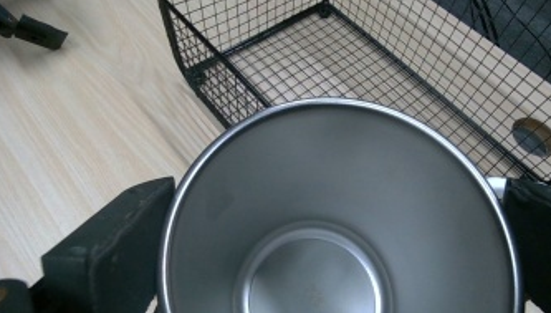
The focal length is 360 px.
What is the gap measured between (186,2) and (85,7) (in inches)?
4.45

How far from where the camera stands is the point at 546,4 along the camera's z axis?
4.611 ft

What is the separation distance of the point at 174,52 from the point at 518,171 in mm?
353

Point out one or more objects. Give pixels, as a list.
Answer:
- steel cup (338, 244)

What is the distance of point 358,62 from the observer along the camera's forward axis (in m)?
0.404

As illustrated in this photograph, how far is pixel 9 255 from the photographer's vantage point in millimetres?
292

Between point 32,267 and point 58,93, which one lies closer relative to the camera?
point 32,267

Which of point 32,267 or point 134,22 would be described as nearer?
point 32,267

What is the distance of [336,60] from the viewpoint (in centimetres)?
40.4

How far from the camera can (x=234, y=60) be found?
1.309 feet

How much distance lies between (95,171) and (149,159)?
4.7 cm

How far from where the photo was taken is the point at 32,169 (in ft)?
1.079

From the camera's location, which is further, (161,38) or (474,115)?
(161,38)

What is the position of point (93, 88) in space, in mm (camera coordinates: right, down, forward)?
(-181, -67, 375)

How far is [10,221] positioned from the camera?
306 millimetres

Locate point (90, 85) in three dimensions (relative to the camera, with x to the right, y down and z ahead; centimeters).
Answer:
(-18.5, -7.1, 37.7)

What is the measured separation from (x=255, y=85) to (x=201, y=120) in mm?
68

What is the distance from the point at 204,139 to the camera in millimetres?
347
